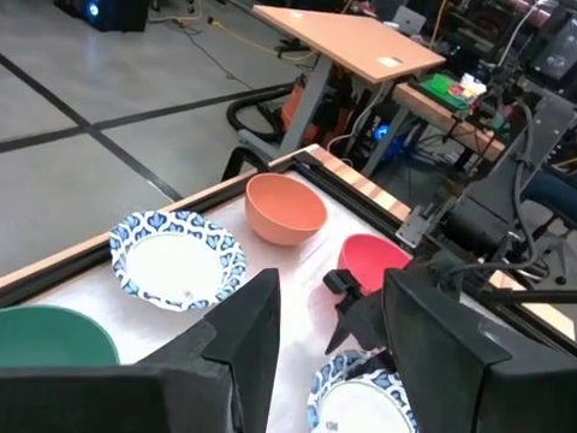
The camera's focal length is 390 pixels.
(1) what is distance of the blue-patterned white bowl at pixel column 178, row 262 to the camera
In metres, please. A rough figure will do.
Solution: 0.58 m
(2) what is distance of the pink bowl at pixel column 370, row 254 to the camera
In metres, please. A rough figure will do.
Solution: 0.71 m
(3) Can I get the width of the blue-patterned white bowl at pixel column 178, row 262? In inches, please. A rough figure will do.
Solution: 7 in
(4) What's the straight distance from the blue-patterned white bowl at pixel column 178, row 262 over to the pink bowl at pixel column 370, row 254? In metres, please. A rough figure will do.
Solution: 0.34 m
